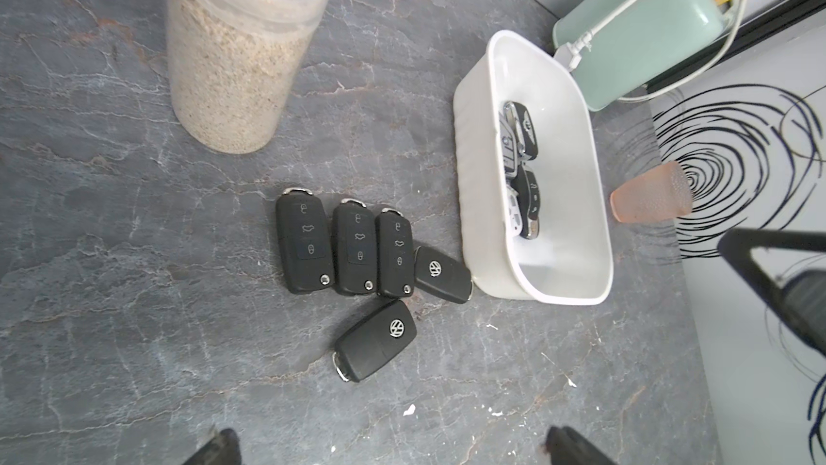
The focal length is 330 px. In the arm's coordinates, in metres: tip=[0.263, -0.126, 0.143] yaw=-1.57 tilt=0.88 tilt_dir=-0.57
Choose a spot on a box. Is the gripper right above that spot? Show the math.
Box: pixel (480, 216)
Spot straight below the gripper: (275, 388)
Gap right in the picture ~ 0.163 m
Gap up in the picture ~ 0.130 m
Picture right, in the arm's axes = (cos(yaw), sin(yaw)) = (cos(-1.57), sin(-1.57)) = (0.001, -1.000)
Picture up, in the arm's axes = (-sin(yaw), cos(yaw)) = (1.000, 0.001)
Move = gap right * picture right + gap up * picture up = 0.163 * (0.001, -1.000) + 0.130 * (1.000, 0.001) = (0.130, -0.163) m
New position = tip + move = (0.263, -0.126) + (0.130, -0.163) = (0.393, -0.289) m
Distance to move = sqrt(0.130**2 + (-0.163)**2) = 0.208 m
Lined up (within 0.02 m)? 0.208 >= 0.02, so no
